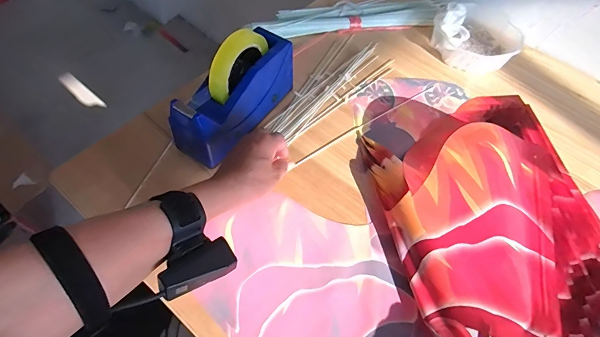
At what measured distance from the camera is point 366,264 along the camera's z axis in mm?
437

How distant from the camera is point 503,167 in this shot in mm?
458

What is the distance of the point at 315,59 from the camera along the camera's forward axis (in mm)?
626

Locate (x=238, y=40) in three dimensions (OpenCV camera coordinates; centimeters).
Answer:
(-7.7, -16.3, 44.9)

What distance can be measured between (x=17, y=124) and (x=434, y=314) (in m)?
1.37

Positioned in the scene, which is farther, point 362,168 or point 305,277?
point 362,168

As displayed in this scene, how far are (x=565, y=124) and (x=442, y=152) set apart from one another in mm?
296

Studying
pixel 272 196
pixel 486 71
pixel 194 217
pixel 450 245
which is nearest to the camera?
pixel 194 217

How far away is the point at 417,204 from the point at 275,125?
24.0cm

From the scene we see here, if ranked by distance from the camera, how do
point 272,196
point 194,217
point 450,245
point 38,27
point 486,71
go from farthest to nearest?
1. point 38,27
2. point 486,71
3. point 272,196
4. point 450,245
5. point 194,217

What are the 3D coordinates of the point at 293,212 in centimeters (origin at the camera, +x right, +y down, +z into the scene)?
(-0.9, 5.8, 46.6)

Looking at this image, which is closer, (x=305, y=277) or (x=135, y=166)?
(x=305, y=277)

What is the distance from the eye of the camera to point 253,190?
1.272 feet

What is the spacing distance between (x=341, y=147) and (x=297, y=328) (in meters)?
0.26

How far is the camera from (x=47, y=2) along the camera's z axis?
1.45 m

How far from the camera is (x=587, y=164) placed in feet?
1.77

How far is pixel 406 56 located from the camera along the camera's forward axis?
2.164 feet

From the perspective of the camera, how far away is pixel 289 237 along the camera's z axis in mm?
447

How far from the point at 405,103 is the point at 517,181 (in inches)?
8.46

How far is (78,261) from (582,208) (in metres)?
0.61

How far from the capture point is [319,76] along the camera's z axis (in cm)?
60.8

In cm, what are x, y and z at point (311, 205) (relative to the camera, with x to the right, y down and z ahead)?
(1.6, 5.0, 47.4)

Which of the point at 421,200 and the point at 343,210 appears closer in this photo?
the point at 421,200
